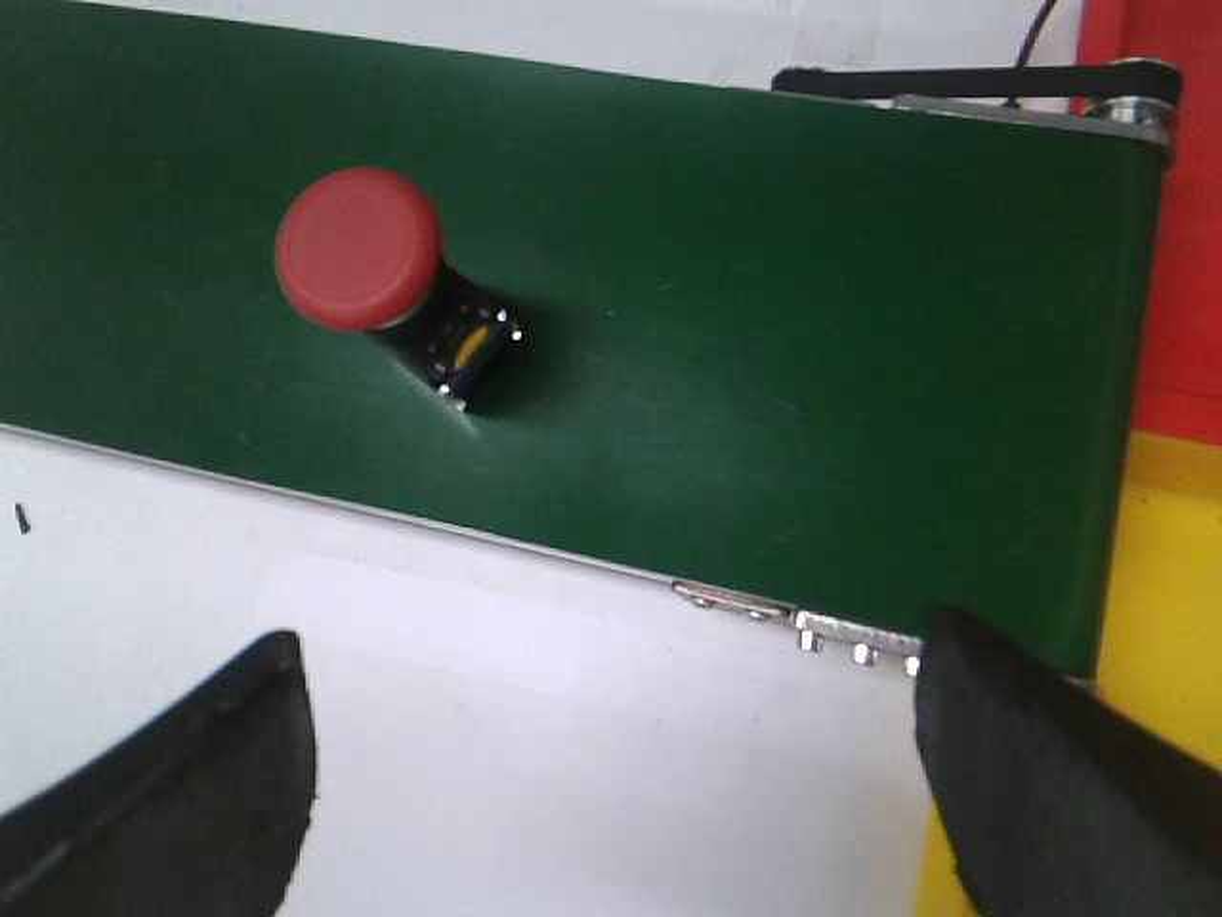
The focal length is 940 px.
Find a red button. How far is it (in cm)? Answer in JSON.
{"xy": [358, 239], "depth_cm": 21.8}
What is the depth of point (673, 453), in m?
0.27
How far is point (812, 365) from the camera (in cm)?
26.6
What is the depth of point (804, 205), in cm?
27.6
